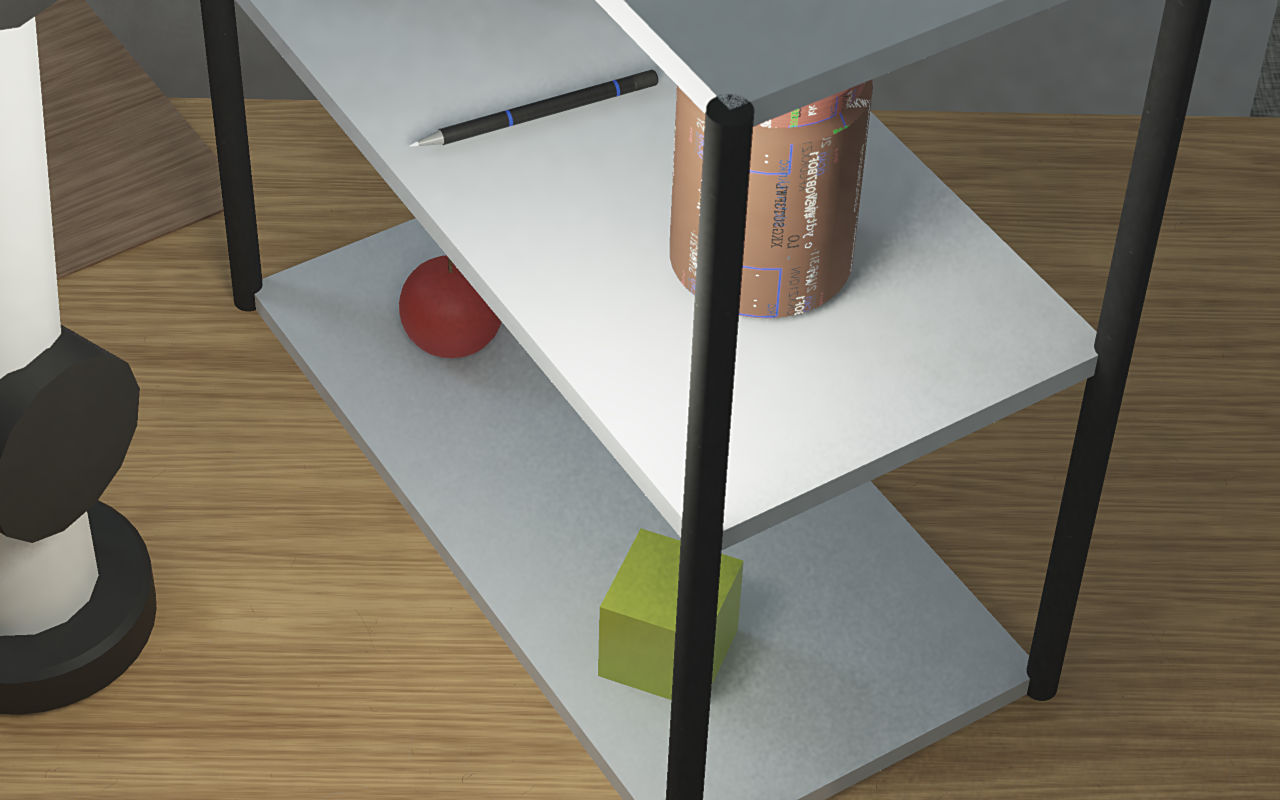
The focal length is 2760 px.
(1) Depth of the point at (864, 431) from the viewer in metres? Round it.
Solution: 1.3 m
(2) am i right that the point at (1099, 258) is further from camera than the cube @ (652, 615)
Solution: yes
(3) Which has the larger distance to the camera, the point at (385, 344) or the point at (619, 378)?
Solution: the point at (385, 344)
